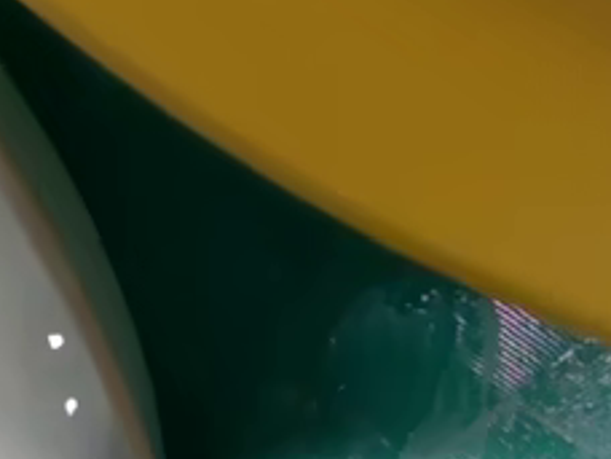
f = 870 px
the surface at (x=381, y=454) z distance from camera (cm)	9.2
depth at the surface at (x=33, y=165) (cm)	7.6
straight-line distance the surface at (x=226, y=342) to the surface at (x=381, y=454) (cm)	2.0
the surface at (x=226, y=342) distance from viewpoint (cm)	8.7
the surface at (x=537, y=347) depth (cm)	8.2
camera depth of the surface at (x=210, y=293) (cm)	8.5
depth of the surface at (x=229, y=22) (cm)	7.0
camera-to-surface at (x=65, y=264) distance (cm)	8.0
